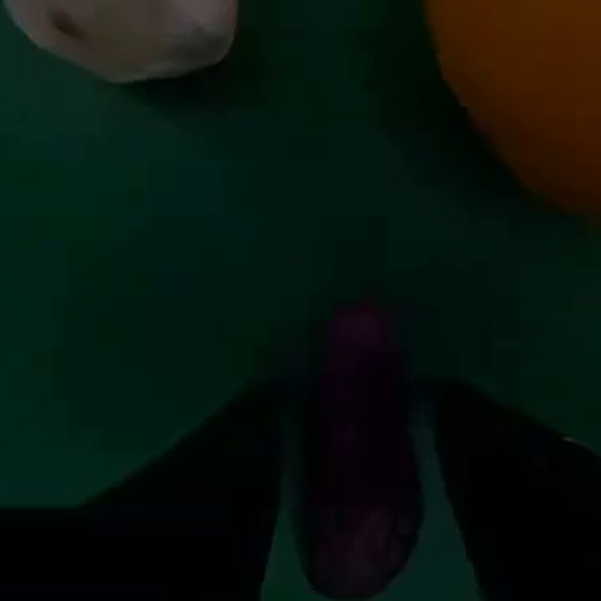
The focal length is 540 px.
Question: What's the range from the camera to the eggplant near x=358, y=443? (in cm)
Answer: 9.5 centimetres

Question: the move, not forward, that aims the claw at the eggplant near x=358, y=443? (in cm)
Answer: 0.2 centimetres left, then 0.1 centimetres down

